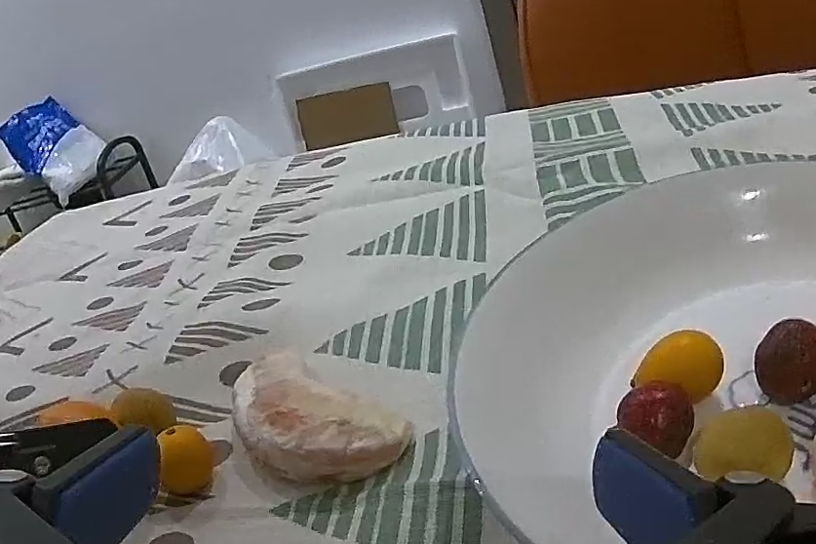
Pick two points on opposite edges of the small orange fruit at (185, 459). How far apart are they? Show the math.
Actual size ~ 2.6 cm
Endpoints: (183, 425), (188, 495)
Size in pixels = sqrt((188 - 183)**2 + (495 - 425)**2) = 70 px
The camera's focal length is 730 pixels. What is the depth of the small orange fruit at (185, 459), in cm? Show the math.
Distance = focal length * actual size / size in pixels = 730 * 2.6 / 70 = 27.1 cm
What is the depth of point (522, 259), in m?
0.254
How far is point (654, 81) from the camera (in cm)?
64.0
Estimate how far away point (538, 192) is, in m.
0.367
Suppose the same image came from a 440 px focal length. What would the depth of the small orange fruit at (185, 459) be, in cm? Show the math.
Distance = focal length * actual size / size in pixels = 440 * 2.6 / 70 = 16.3 cm
